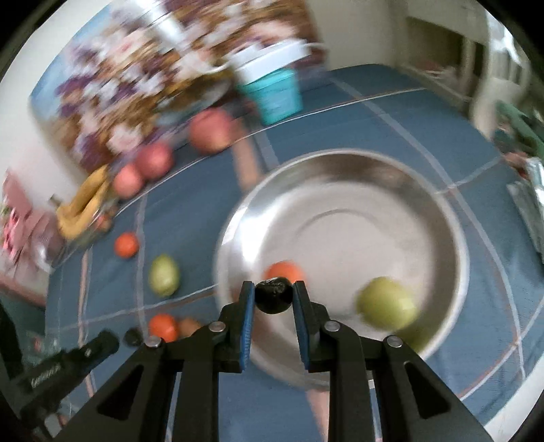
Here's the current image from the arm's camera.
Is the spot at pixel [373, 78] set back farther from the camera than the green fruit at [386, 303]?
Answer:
yes
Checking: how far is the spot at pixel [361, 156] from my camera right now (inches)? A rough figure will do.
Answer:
around 8 in
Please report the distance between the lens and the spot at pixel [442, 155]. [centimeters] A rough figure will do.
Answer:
around 20 cm
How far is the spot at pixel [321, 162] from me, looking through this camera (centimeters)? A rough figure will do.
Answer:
around 21 cm
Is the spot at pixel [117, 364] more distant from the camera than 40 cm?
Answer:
no
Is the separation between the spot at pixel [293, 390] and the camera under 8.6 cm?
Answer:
no
